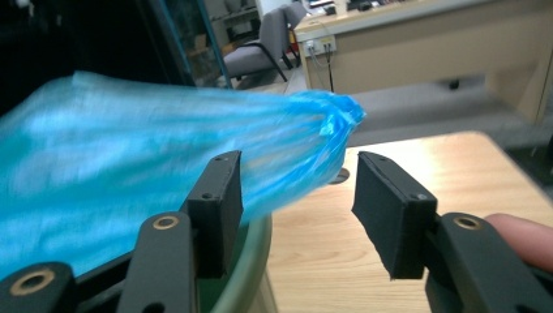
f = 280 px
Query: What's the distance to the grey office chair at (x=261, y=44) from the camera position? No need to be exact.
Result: 3.3 meters
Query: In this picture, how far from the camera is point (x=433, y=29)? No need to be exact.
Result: 1.4 meters
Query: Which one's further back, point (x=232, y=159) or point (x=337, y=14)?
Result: point (x=337, y=14)
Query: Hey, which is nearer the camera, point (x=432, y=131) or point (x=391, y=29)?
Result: point (x=391, y=29)
